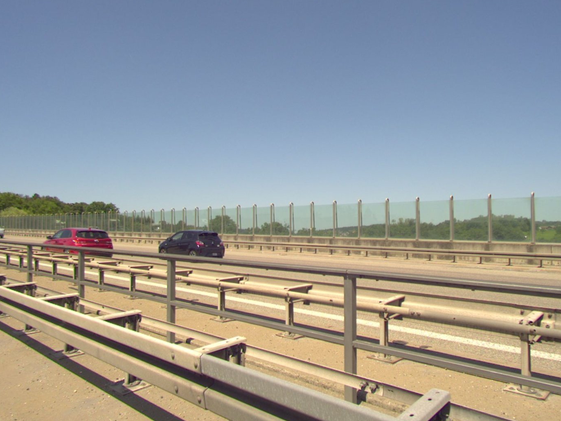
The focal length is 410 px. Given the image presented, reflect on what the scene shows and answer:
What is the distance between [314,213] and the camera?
29.4m

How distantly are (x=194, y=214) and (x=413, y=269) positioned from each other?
24989 mm

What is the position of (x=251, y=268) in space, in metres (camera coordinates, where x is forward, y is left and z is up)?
(17.27, 1.21, -2.38)

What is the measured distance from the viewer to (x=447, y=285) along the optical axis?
12.2 meters

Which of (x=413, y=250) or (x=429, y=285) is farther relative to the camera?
(x=413, y=250)

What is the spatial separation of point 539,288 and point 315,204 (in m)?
18.8

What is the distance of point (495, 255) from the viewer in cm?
1996

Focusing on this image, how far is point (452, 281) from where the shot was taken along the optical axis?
13353mm

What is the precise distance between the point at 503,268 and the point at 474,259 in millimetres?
2549

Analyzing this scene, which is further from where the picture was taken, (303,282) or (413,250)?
(413,250)

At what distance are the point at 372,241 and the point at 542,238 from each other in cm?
925

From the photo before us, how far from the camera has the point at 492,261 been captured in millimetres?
21024

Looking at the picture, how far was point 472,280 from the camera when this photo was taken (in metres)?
14.0

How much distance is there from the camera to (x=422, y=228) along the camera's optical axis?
24162 mm

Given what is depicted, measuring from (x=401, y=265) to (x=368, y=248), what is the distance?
3.62 meters

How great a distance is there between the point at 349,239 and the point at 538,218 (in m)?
10.9

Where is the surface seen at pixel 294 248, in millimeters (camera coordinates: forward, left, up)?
(28586, -1014, -2600)

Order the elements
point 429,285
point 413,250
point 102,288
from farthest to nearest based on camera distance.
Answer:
point 413,250 → point 429,285 → point 102,288

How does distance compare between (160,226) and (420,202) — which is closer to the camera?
(420,202)

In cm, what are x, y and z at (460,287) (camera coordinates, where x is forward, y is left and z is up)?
(1151, -512, -213)

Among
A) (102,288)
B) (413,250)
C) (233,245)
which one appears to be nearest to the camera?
(102,288)

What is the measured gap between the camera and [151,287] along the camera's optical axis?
1028cm

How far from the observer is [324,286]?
11.4 m
